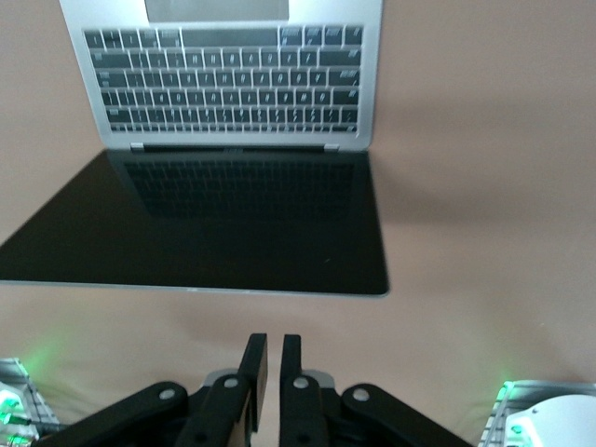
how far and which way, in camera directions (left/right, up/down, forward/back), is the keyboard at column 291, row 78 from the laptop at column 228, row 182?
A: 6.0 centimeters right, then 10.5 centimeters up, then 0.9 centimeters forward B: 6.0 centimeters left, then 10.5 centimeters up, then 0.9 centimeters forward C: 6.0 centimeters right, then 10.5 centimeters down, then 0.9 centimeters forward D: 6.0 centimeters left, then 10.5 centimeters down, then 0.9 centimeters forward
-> A
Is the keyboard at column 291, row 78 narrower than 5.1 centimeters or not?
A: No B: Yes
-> A
